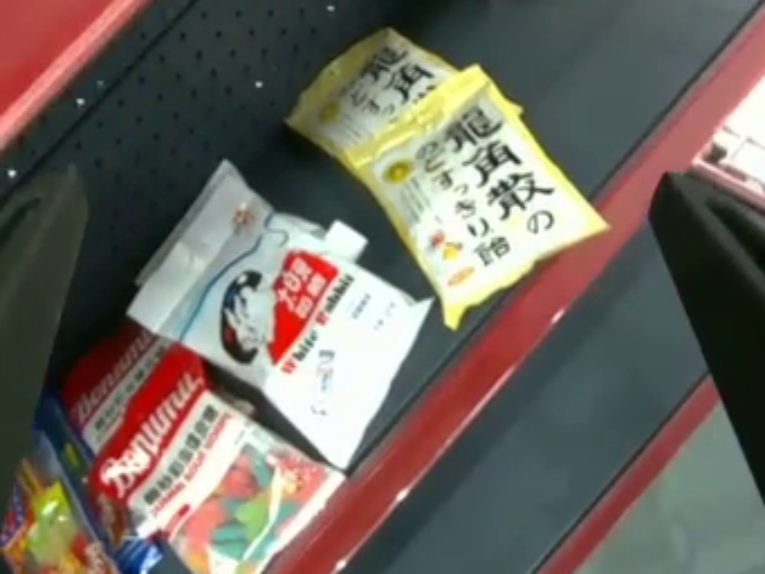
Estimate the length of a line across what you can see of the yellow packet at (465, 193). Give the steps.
Real size ≈ 12.4 cm
Endpoints: (402, 235), (539, 146)
Size in pixels = √((539 - 402)² + (235 - 146)²) = 163 px
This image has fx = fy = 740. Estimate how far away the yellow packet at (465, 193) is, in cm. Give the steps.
Distance = focal length · real size / size in pixels = 740 · 12.4 / 163 = 56.3 cm
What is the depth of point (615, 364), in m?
0.868
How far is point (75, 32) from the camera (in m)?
0.220
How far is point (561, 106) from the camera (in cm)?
59.8
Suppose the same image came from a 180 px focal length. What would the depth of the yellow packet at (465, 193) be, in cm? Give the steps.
Distance = focal length · real size / size in pixels = 180 · 12.4 / 163 = 13.7 cm
